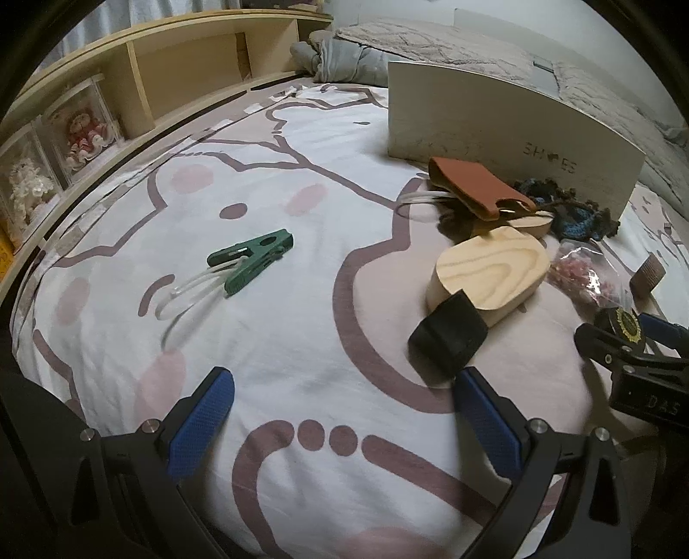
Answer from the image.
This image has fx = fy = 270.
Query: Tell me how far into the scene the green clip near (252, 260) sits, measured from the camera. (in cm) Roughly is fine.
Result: 14 cm
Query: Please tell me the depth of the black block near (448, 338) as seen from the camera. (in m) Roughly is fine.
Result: 0.10 m
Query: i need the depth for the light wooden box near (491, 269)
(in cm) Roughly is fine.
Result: 12 cm
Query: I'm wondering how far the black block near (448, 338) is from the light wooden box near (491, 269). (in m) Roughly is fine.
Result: 0.05 m
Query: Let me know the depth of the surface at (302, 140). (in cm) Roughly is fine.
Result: 27 cm
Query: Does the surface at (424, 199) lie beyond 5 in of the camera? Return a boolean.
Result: true
